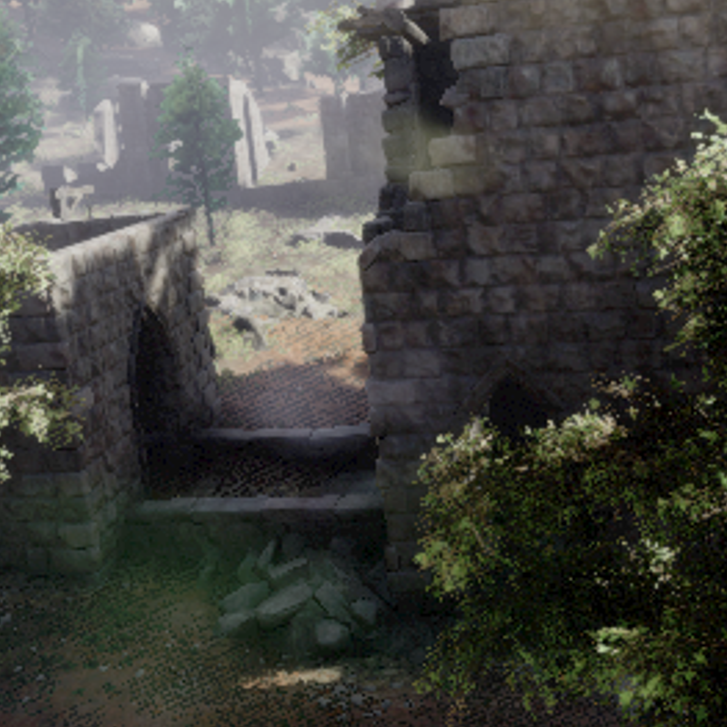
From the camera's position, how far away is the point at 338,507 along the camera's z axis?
14740 mm

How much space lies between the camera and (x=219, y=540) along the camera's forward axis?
1532 centimetres

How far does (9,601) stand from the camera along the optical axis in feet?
45.9

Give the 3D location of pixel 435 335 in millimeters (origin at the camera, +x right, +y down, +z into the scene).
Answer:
(1006, -451, 12395)

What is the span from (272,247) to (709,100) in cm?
2773

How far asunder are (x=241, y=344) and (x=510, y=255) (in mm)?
13849

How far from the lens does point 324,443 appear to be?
17.9 meters

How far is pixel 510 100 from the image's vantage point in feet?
36.9

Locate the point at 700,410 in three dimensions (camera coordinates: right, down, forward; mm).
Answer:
(2671, 331, 7088)

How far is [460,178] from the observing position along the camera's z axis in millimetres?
11667

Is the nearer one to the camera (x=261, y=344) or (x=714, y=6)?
(x=714, y=6)

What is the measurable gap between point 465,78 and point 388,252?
8.45 feet

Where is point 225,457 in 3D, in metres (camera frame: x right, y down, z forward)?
(-2.81, 1.80, 18.41)

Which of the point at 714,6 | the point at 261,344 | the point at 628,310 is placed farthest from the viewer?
the point at 261,344

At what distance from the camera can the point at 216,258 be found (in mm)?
35413

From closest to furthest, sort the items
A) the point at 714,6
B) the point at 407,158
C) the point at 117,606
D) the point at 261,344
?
1. the point at 714,6
2. the point at 117,606
3. the point at 407,158
4. the point at 261,344

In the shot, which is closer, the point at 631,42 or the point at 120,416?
the point at 631,42

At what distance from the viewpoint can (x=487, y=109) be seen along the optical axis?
37.2ft

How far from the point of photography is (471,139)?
11.4 meters

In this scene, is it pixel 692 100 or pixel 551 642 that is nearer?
pixel 551 642

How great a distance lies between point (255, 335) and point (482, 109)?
14702mm

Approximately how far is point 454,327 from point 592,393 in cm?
208

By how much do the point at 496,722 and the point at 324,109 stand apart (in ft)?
128
